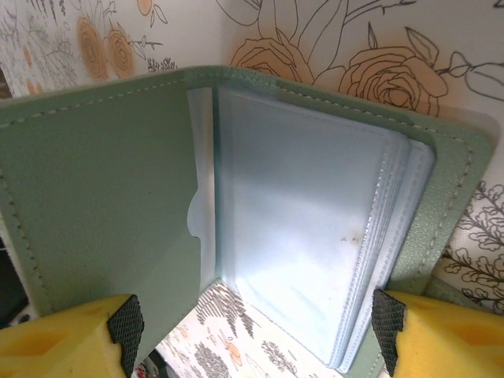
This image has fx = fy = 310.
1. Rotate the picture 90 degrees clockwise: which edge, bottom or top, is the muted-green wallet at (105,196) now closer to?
top
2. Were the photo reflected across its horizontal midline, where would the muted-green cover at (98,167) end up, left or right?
left
